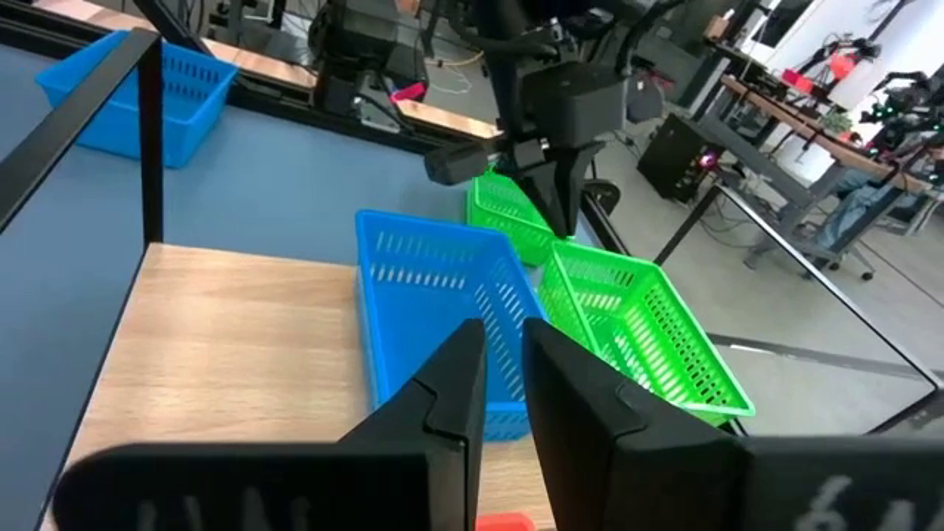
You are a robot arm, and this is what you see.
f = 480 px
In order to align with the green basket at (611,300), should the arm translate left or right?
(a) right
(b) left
(a)
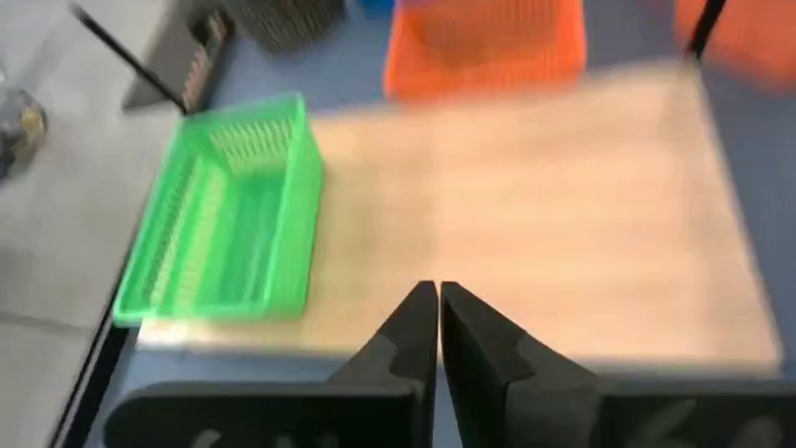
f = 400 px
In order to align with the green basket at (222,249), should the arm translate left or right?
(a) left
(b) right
(a)
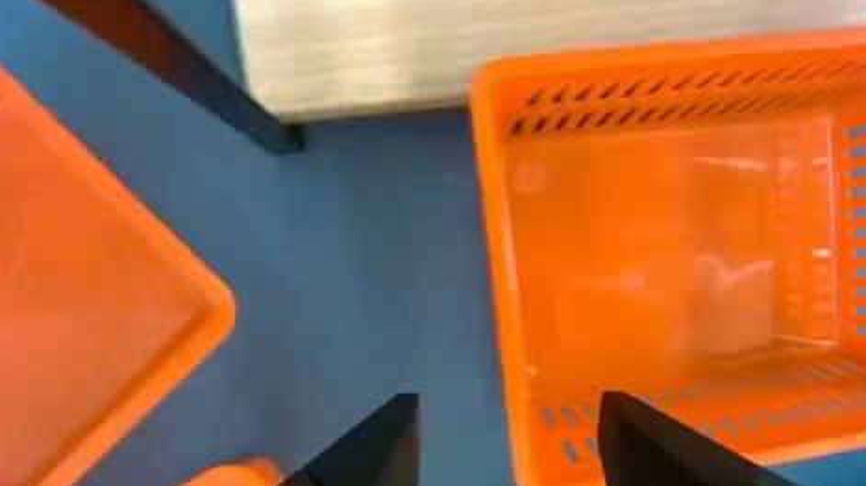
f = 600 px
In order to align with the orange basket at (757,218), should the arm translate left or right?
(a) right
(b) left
(a)
